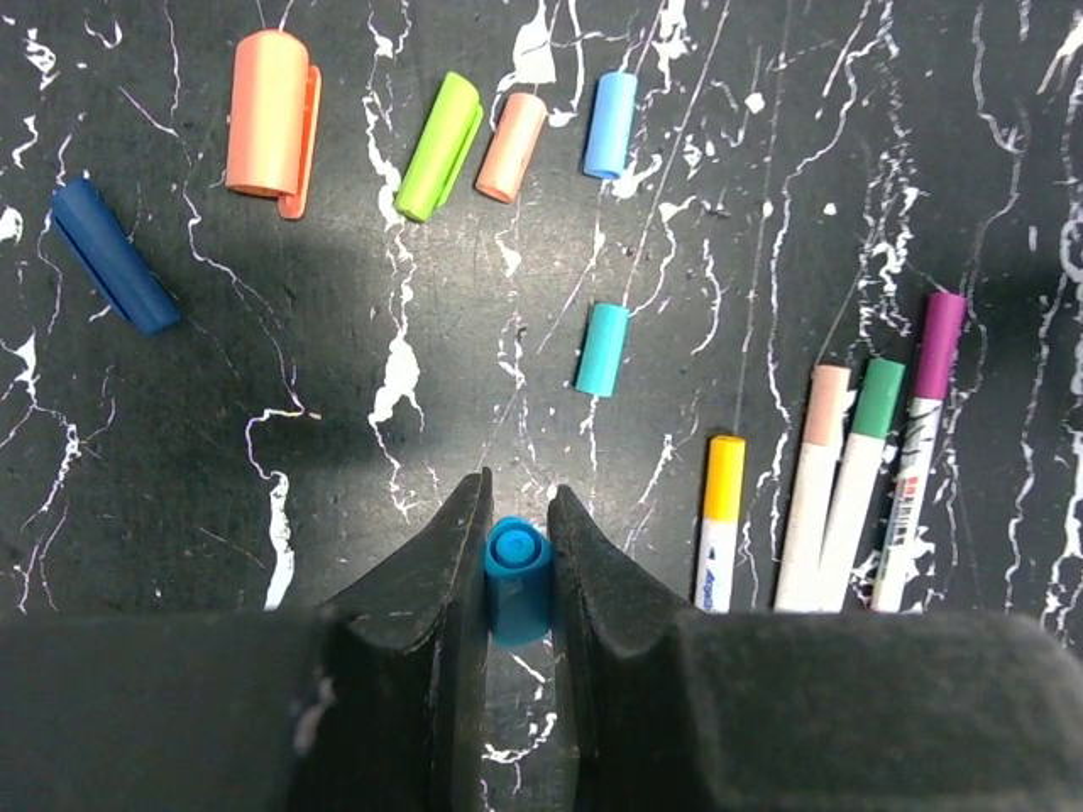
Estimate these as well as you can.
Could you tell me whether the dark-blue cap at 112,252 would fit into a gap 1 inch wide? yes
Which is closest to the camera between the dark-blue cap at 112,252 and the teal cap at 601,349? the dark-blue cap
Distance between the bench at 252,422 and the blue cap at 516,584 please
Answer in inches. 4.7 inches
